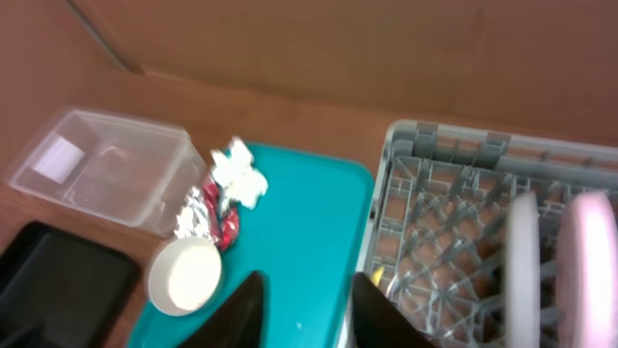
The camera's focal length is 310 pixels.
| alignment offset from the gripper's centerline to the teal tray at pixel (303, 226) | 0.7 cm to the left / 23.0 cm down |
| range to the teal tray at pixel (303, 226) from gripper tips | 43.6 cm |
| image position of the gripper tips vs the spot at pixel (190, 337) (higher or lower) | higher |
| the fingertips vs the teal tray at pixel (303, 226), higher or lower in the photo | lower |
